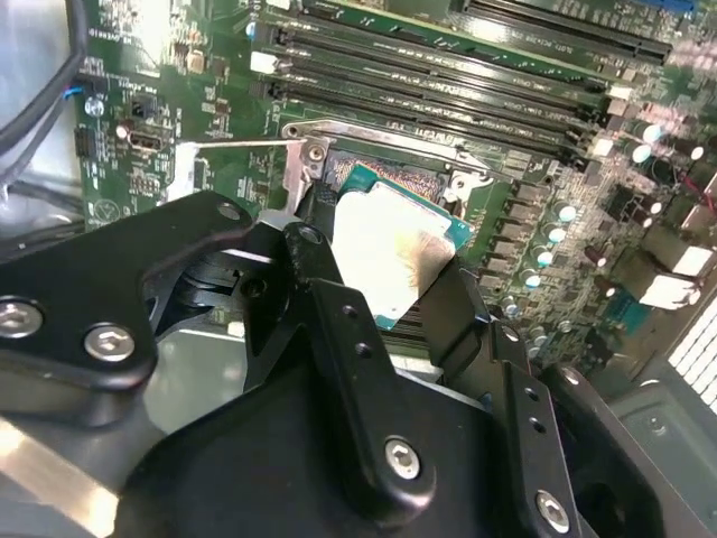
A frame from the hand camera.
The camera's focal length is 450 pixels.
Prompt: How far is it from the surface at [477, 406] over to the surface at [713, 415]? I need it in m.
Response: Approximately 0.180 m.

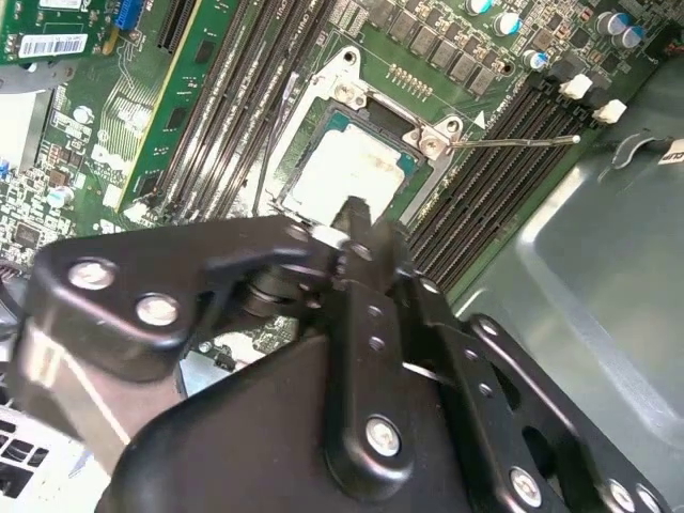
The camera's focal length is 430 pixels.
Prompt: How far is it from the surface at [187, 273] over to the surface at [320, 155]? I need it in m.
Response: Approximately 0.126 m.

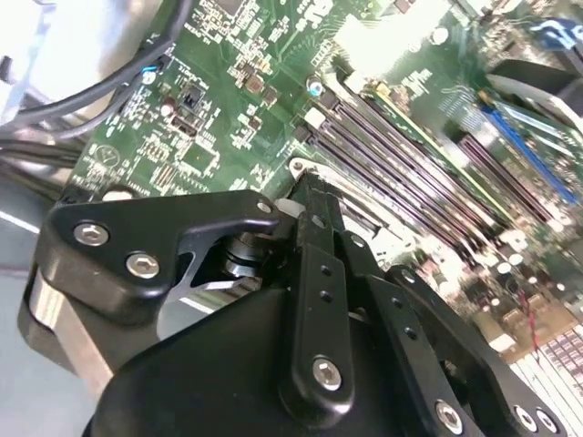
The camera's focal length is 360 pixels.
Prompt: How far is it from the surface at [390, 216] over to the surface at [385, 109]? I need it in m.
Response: Approximately 0.073 m.

